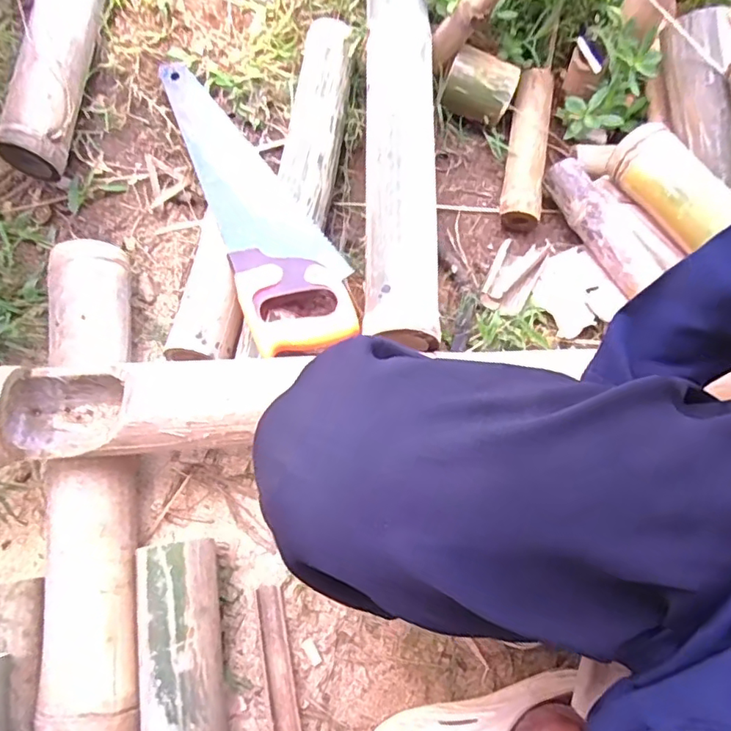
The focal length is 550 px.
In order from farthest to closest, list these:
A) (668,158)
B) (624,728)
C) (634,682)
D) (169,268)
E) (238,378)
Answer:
(169,268) > (668,158) > (238,378) > (634,682) > (624,728)

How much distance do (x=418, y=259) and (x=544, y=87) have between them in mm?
380

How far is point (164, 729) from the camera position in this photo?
0.49 metres

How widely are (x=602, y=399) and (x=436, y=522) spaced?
0.373ft

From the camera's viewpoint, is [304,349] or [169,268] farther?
[169,268]

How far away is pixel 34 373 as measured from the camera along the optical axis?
53.7cm

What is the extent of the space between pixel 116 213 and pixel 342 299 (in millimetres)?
368

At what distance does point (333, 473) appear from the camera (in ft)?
0.83

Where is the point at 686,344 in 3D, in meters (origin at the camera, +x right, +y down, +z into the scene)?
(0.243, -0.016, 0.419)

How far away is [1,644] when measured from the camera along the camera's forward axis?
0.51 m

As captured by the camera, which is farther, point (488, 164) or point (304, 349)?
point (488, 164)

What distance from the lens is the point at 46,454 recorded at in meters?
0.53

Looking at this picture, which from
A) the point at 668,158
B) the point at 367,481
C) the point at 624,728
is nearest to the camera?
the point at 367,481

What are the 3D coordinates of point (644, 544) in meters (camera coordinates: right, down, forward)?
(0.139, 0.089, 0.276)

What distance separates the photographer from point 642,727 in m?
0.28

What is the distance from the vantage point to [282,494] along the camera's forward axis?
0.851 feet

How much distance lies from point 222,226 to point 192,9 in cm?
38.8

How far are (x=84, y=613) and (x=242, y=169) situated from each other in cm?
52.0

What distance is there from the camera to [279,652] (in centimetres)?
58.7

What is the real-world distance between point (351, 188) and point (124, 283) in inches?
12.94

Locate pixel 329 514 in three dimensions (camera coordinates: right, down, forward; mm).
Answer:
(-16, 68, 253)

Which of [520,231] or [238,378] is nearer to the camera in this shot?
[238,378]

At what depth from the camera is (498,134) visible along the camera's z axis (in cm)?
79.2
